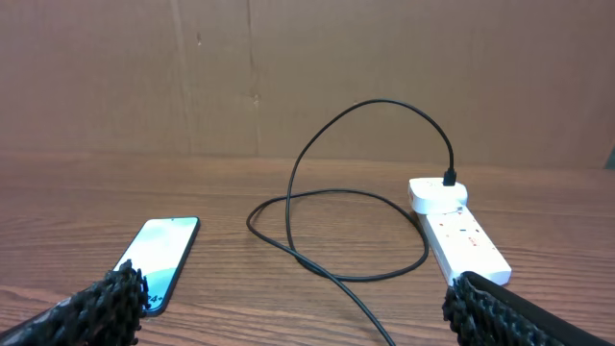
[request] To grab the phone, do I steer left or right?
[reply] left
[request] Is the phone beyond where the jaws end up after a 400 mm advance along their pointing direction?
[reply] nope
